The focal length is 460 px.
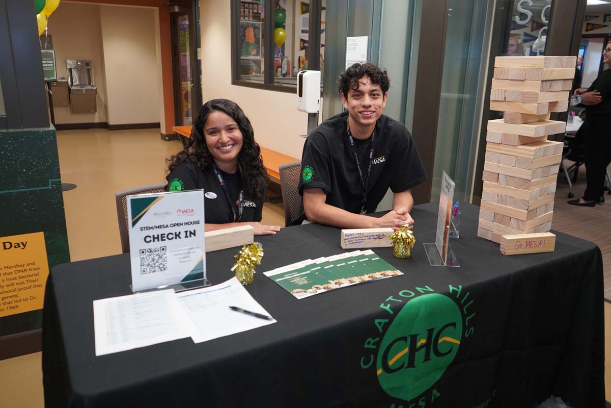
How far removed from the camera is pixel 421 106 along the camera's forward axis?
340 cm

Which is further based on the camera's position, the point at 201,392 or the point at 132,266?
the point at 132,266

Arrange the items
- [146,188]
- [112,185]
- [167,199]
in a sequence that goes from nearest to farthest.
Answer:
1. [167,199]
2. [146,188]
3. [112,185]

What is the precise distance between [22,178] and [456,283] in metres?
2.07

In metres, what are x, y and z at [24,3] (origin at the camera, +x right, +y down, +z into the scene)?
(-1.32, -0.94, 2.18)

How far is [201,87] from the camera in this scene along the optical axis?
8.51m

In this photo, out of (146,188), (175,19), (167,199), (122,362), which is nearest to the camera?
(122,362)

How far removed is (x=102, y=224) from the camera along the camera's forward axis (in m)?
4.51

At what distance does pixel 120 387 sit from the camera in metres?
0.99

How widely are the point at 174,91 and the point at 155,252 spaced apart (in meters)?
8.68

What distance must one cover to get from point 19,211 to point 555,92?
2.51 meters

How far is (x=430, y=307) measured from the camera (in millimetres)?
1453

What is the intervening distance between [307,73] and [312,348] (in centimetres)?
303

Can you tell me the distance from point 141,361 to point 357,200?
5.01 feet

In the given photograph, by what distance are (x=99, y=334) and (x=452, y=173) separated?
3314mm

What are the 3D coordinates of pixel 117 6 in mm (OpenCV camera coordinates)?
(-3969, -4163, 9789)

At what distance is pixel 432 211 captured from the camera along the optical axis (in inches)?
92.9

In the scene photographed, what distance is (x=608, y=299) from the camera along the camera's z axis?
124 inches

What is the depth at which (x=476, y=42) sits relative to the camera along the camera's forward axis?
375 centimetres

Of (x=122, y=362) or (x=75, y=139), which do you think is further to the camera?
(x=75, y=139)

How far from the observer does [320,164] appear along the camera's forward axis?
2227 mm

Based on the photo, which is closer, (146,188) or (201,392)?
(201,392)

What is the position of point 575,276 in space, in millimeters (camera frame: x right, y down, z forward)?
(1073, 286, 1839)
